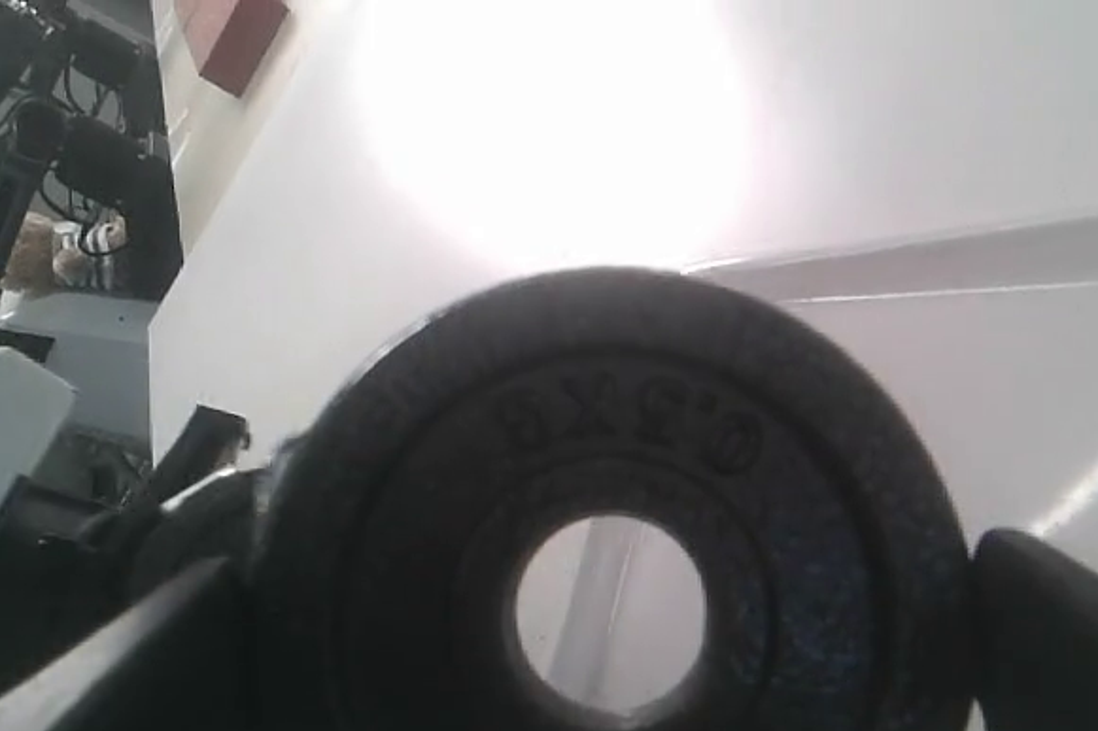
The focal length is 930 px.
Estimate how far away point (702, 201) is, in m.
0.397
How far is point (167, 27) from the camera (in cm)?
171.4
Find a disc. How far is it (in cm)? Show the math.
Position in the image: (671, 401)
Endpoints: (257, 588), (962, 588)
Span in pixels = 962 - 257 = 705 px
Real span ≈ 7.7 cm
Distance from the camera = focal length × real span / span in pixels = 930 × 7.7 / 705 = 10.2 cm
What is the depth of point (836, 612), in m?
0.104
